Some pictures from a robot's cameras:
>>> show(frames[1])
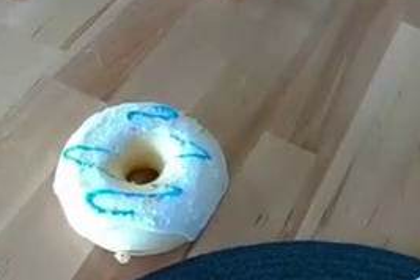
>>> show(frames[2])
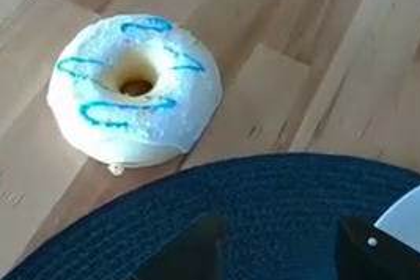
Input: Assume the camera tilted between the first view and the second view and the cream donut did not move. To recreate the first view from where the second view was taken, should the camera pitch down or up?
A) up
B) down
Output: A)
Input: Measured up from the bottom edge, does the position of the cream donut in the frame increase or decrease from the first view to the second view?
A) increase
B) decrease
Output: A)
